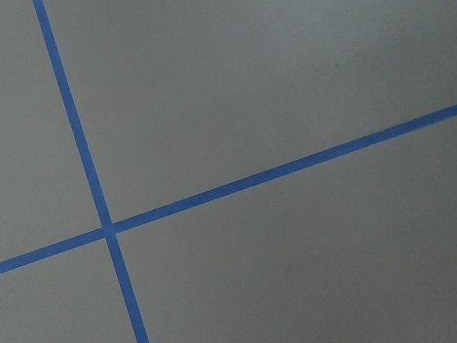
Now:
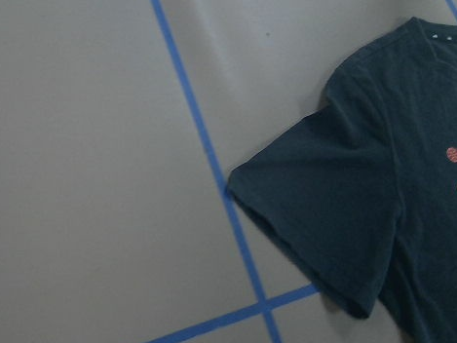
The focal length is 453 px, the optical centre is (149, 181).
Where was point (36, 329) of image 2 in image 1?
[286, 121]
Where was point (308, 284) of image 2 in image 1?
out of view
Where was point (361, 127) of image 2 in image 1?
out of view
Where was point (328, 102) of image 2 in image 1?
out of view
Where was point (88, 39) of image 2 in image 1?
out of view
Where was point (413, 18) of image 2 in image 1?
out of view
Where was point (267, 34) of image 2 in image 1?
out of view
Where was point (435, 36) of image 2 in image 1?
out of view
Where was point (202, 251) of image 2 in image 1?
[439, 44]
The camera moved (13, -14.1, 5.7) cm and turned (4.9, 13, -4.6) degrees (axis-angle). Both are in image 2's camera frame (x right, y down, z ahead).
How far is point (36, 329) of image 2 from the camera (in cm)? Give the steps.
Match in image 1: (286, 121)
Lens distortion: small
Corrected for the turn = (286, 121) rotated by (-4.9, -13, 4.6) degrees = (181, 168)
Disparity in y = 168 - 329 = -161 px
Pixels from centre = 168 - 181 = -13 px
Depth = (focal length * move down - pixels from centre * move ahead) / disparity = (453 * (-14.1) - (-13) * 5.7) / (-161) = (-6387.3 - (-74.1)) / (-161) = -6313.2 / (-161) = 39.2 cm
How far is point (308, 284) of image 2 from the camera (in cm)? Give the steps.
Match in image 1: out of view, so can't triangulate
Depth by eye ~ 44.6 cm
